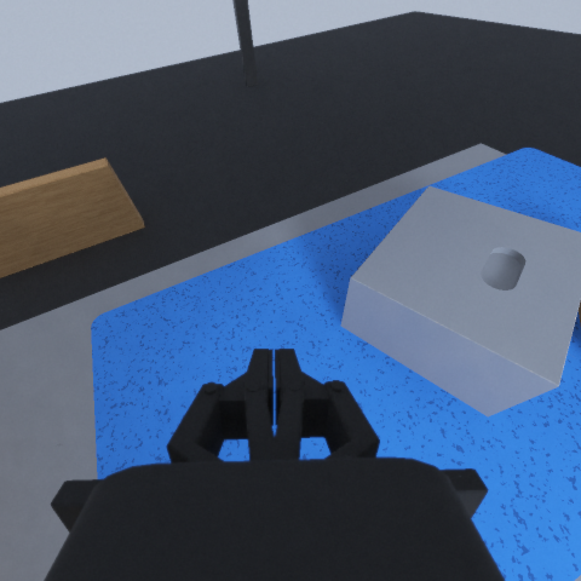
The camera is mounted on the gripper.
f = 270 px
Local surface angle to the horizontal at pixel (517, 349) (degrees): 0
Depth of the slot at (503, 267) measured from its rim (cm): 0.5
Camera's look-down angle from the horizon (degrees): 53
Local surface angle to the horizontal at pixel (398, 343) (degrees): 90
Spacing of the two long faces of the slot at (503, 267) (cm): 2.0
